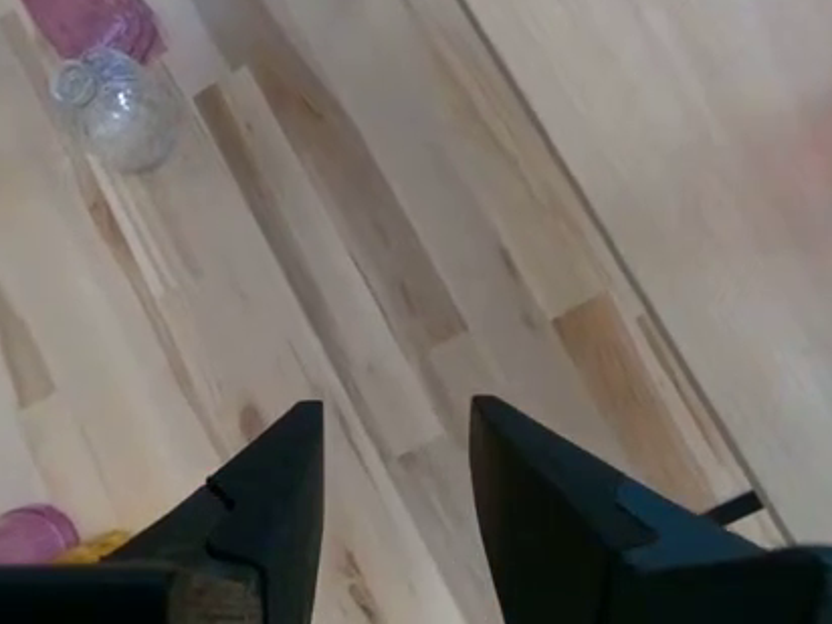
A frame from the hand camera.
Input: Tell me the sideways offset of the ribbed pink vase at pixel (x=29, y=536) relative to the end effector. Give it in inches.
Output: left by 8 in
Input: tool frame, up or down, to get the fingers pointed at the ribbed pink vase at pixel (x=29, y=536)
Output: down
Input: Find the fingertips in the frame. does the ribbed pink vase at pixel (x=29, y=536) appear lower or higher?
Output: lower
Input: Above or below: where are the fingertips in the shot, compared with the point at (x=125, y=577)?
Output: above
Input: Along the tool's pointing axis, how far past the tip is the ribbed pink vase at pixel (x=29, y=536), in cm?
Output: approximately 25 cm
